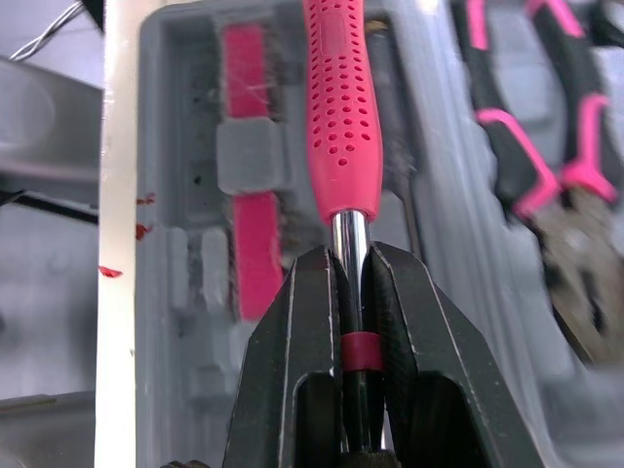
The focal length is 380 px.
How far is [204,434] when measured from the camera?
5.23 inches

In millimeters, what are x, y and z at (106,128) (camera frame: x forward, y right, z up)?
(166, -90, 45)

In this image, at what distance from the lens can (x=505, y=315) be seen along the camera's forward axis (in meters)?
0.131

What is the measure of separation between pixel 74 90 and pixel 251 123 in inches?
8.74

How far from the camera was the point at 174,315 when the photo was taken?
5.34 inches

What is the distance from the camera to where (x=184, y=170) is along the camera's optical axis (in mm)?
154

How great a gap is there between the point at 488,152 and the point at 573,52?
0.057 metres

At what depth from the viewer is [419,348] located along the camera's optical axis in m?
0.059

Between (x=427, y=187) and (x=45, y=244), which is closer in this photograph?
(x=427, y=187)

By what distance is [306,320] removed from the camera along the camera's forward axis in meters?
0.065

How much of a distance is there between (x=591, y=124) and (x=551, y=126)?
0.014 meters

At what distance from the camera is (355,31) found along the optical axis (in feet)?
0.396

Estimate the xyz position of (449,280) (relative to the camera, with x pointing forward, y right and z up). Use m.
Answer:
(0.133, 0.048, -0.017)

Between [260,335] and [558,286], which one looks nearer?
[260,335]

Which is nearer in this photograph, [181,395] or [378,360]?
[378,360]

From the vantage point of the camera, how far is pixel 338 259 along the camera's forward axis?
88 millimetres

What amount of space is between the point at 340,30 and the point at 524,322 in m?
0.114

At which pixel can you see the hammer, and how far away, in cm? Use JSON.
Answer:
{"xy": [343, 116], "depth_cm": 10.4}
